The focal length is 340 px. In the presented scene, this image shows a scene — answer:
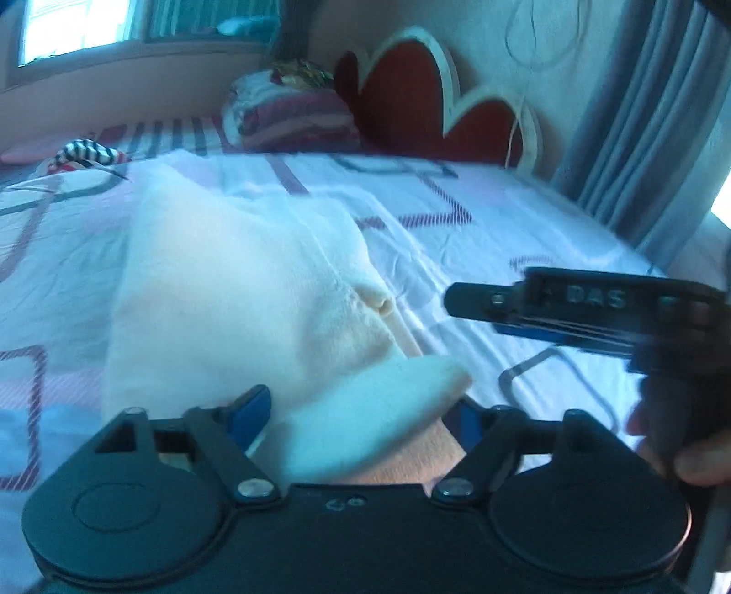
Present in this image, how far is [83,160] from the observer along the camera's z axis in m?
0.61

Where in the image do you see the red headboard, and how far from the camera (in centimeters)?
(411,92), 119.1 centimeters

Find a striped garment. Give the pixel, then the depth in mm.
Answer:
[87, 153], 618 mm

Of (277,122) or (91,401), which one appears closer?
(91,401)

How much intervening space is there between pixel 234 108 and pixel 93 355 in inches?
60.65

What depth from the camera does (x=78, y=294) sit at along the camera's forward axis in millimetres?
196

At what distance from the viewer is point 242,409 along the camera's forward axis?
112 mm

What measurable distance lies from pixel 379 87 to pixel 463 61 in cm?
46.5

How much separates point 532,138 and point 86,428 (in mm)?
1105

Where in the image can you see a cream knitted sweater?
(238, 293)

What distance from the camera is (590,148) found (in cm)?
66.0

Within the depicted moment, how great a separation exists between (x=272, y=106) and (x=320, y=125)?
0.21m

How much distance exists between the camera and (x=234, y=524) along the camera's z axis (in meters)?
0.05

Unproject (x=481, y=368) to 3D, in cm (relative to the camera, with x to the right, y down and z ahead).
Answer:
(9.3, 4.4, 24.3)

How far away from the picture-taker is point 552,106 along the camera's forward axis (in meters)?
0.77

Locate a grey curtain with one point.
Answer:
[640, 114]

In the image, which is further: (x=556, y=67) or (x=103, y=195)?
(x=556, y=67)

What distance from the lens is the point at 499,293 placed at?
13.7 cm

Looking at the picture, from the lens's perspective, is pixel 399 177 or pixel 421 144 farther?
pixel 421 144

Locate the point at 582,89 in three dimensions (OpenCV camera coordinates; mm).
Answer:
(651, -639, 669)

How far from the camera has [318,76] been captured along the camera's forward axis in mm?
1234
